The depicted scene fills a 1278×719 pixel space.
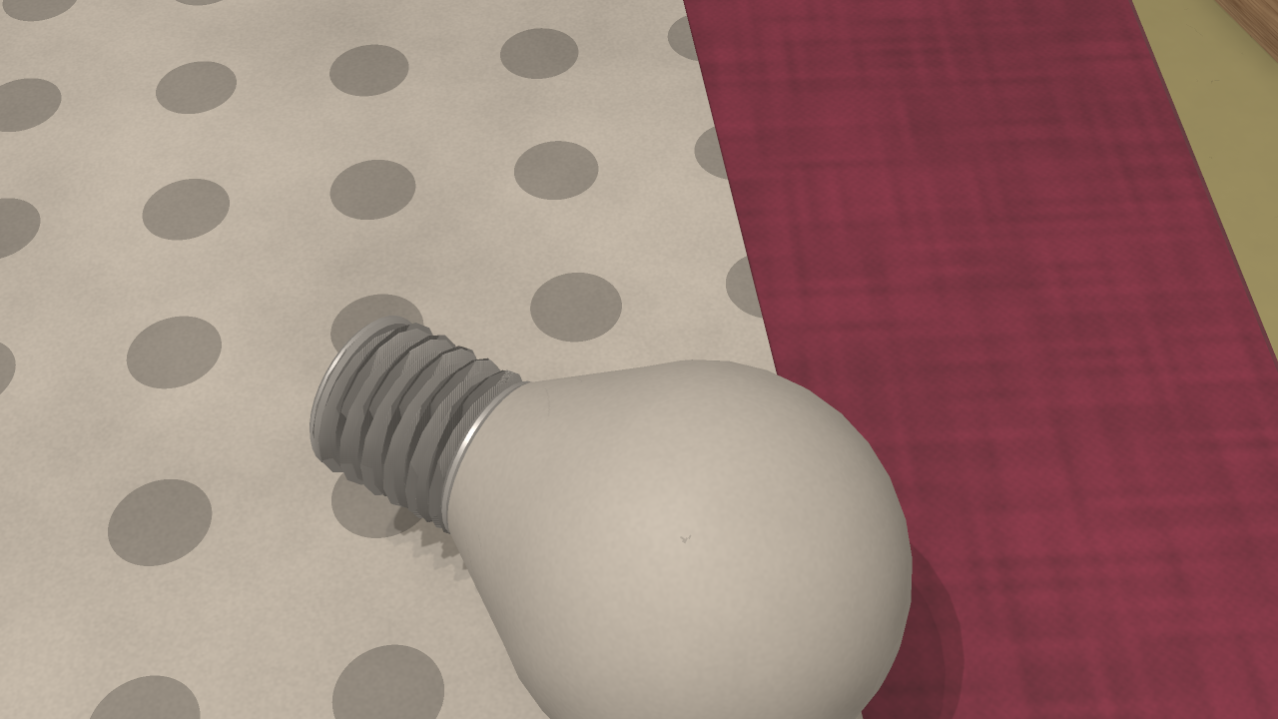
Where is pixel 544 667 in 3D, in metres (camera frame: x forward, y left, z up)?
(0.182, 0.012, -0.039)

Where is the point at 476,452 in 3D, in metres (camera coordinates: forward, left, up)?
(0.196, 0.022, -0.013)

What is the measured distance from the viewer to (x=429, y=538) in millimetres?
236

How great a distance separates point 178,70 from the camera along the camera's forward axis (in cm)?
31.0

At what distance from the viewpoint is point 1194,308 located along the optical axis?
0.877ft

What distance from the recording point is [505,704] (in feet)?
0.71

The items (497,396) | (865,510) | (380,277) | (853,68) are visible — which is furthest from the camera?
(853,68)

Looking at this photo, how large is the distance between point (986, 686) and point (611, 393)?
0.08 meters

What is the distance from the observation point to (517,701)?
21.8 cm

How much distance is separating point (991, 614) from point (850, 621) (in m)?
0.06

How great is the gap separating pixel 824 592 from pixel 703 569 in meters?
0.01

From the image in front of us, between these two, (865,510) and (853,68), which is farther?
(853,68)

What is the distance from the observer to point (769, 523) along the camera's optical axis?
173mm

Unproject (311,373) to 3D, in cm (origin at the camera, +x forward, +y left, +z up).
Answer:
(25.8, 5.8, -0.3)

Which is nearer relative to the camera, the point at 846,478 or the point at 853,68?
the point at 846,478

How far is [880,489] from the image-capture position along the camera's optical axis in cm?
18.6

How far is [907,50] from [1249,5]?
1.58 meters

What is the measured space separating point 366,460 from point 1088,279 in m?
0.14

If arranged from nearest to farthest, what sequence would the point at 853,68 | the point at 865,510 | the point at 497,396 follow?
the point at 865,510 < the point at 497,396 < the point at 853,68

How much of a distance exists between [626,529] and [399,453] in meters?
0.04

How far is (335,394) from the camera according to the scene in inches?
8.21

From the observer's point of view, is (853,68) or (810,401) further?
(853,68)

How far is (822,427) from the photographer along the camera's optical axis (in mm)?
185
